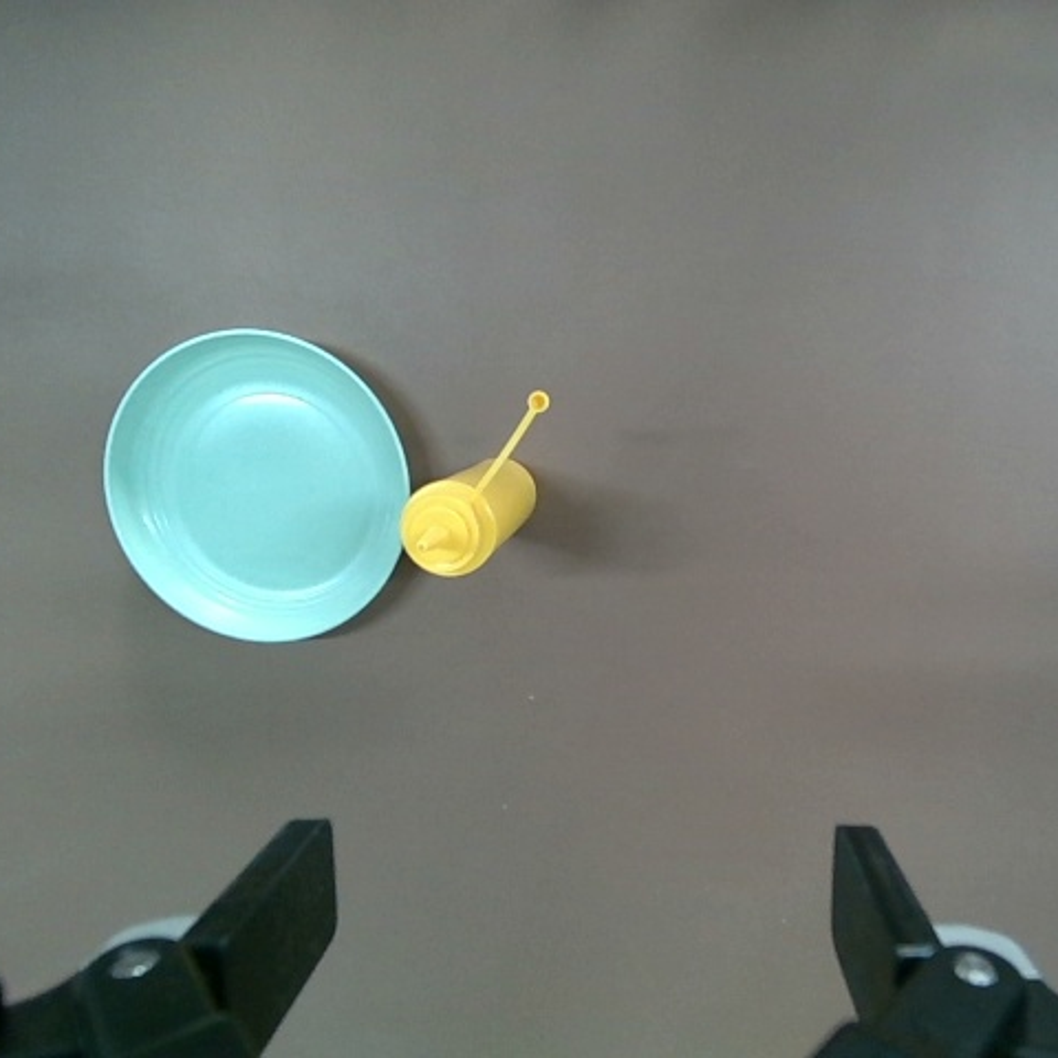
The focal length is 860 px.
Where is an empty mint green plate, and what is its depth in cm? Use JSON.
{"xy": [256, 488], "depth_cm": 55.7}
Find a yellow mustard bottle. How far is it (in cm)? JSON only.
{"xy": [468, 519], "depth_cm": 40.7}
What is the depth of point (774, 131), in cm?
51.1
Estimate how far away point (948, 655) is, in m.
0.560
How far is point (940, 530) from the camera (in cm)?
54.5
